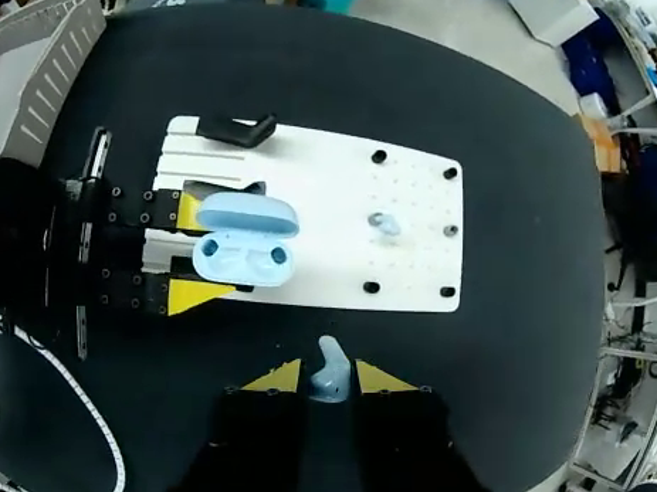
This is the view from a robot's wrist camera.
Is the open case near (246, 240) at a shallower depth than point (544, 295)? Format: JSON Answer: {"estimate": true}
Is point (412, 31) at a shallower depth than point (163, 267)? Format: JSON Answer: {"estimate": false}
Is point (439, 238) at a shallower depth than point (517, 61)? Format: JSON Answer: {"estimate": true}
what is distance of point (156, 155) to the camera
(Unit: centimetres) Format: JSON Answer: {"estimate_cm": 23.7}
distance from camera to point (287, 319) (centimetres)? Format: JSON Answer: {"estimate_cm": 25.0}
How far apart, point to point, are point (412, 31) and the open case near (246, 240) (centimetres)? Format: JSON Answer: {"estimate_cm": 164.2}
